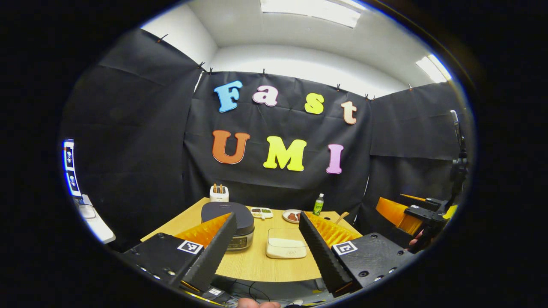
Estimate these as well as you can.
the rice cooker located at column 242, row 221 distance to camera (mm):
445
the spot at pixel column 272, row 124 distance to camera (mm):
1112
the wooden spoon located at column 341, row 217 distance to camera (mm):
571
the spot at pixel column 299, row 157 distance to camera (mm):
1132
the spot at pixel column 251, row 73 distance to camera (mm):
1074
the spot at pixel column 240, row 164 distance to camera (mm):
1083
